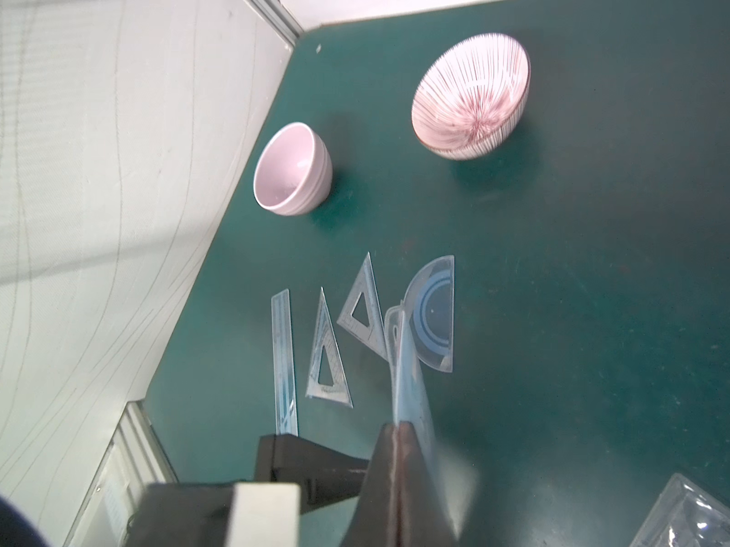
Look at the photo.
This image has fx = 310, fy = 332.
Q: Identify whichever of the point at 589,303 and the point at 88,375 lies farther from the camera.
A: My answer is the point at 88,375.
Q: What's the distance from my viewpoint to the point at 153,387?
A: The depth is 59.8 centimetres.
Q: Checking: how far is the point at 132,371 from my camera right now?
A: 61.1 centimetres, roughly.
Q: Need to know the nearer one: the point at 219,191 or the point at 653,510.
A: the point at 653,510
Q: Depth of the point at 624,488 from the viewer?
A: About 19.2 centimetres.
Q: Quick check: how far is the point at 589,303 from the point at 88,375?
A: They're about 73.8 centimetres apart.
